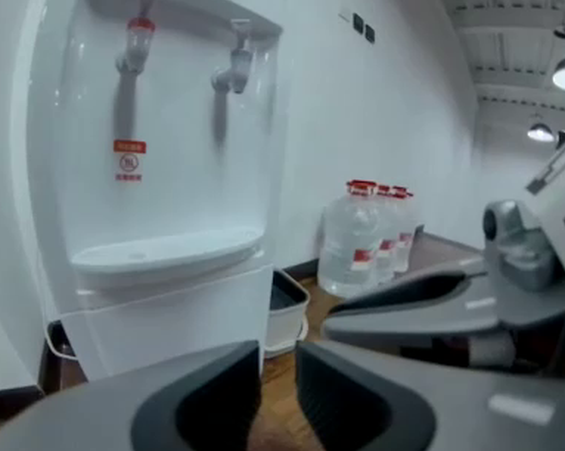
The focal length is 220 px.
(1) which one is more distant pixel (309, 218) or pixel (134, 264)
Solution: pixel (309, 218)
(2) Need depth of pixel (139, 229) from the camera. Answer in inches.
Solution: 8.5
(3) Looking at this photo, what's the depth of pixel (220, 156), in inches?
Solution: 10.4
(4) Check whether the distance from the camera to pixel (137, 201) is below 4 inches. Yes or no?
Solution: no
(5) Pixel (254, 168): less than 20 inches from camera? Yes or no?
Solution: yes
